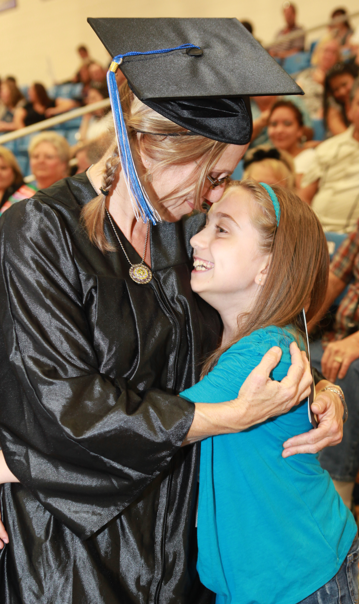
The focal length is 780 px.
is the camera less than 0.64 m away from the silver chain necklace
True or false?
false
What's the camera's distance to the gold bracelet? Give it in meters. Leave out the unit.
1.35
What's the camera's distance to the turquoise headband? Give it in meters. Leave out the unit.
1.31
Give me the direct distance from the blue tassel at (124, 142) to the gold bracelet at (340, 396). Give it in meters. Leave out the unit.
0.58
Estimate the camera's range to pixel (168, 100). Give it in meters. Leave out the unit.
1.13
